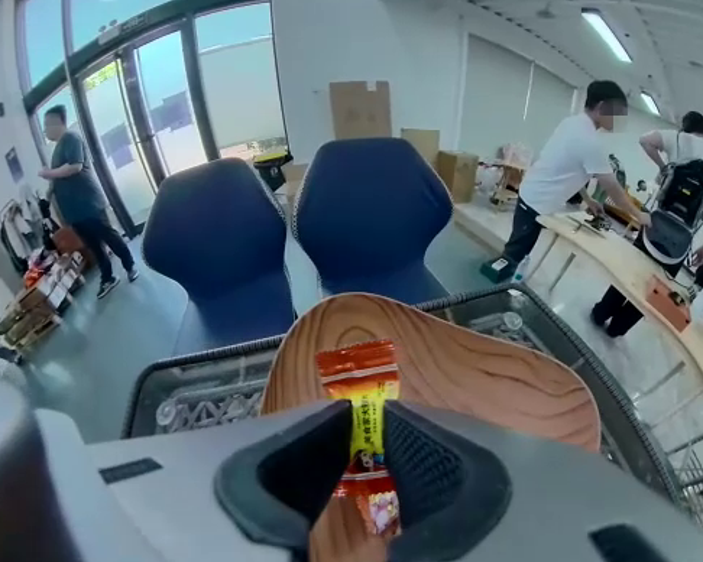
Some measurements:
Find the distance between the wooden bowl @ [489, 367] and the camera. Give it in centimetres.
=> 16.7 centimetres.
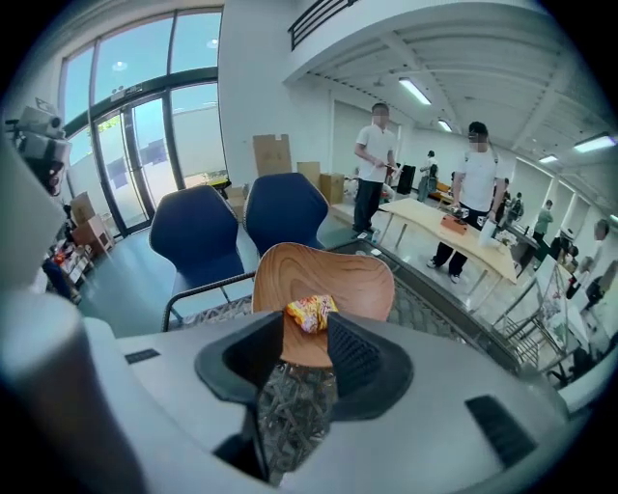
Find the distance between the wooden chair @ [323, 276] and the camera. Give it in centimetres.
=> 32.2 centimetres.
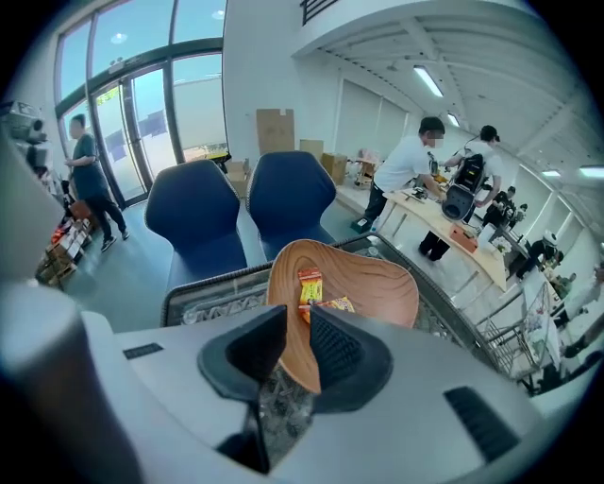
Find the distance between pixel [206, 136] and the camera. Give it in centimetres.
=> 206.5 centimetres.
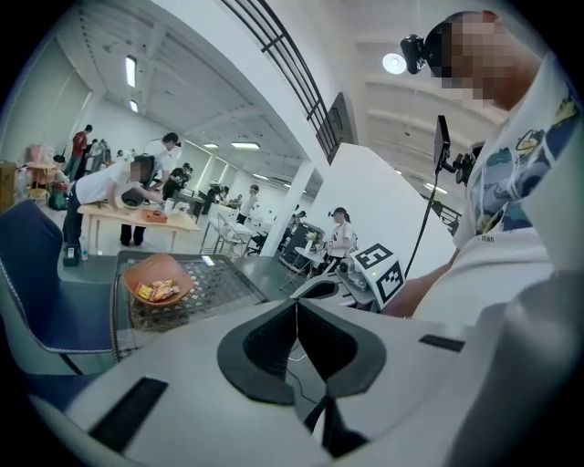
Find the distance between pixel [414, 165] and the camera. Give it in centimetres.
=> 422.5 centimetres.
